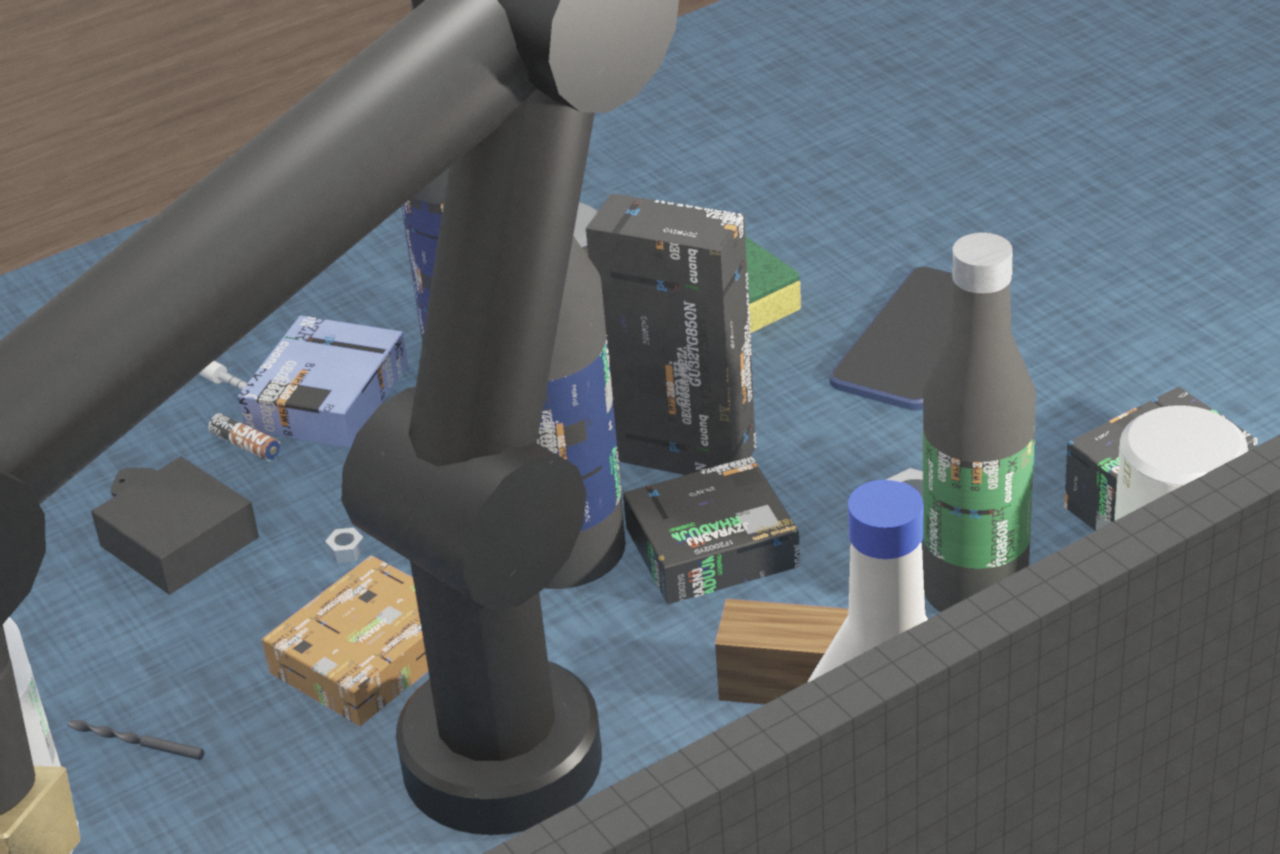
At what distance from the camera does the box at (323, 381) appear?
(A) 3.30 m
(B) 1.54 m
B
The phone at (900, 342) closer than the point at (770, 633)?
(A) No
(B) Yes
A
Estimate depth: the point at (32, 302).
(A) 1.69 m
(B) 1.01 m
A
